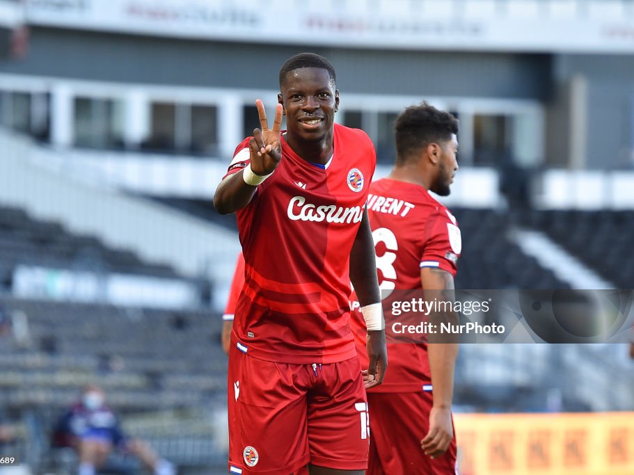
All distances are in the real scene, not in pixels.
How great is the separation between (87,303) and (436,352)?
82.7ft

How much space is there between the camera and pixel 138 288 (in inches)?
1538

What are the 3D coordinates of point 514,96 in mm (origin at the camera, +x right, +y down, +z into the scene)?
(5360, -3831, 56982)

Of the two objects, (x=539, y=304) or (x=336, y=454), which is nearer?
(x=336, y=454)

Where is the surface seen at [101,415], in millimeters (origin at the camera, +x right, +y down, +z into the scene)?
(-2386, 1977, 23307)

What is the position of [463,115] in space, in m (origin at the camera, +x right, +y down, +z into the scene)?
(3.96, -3.30, 56.98)

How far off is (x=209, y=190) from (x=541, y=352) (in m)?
23.6

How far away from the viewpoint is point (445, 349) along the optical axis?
31.5 ft

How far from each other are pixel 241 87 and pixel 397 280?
4447 centimetres

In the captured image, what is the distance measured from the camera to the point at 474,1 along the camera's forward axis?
54323 mm

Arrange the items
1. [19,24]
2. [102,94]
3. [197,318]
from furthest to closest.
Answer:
[102,94]
[19,24]
[197,318]

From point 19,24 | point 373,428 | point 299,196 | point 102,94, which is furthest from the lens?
point 102,94

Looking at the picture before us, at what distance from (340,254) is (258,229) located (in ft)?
1.53

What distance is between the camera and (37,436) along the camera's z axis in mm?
23586

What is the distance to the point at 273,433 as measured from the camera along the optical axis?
784 cm

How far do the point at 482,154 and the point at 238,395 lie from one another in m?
47.2

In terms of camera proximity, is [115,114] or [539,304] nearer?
[539,304]

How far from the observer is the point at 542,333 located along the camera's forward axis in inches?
432

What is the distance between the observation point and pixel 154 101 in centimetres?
5327

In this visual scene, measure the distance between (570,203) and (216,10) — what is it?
10.1m

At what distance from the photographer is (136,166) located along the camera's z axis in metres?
49.6

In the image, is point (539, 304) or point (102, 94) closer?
point (539, 304)

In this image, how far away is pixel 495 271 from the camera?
1654 inches
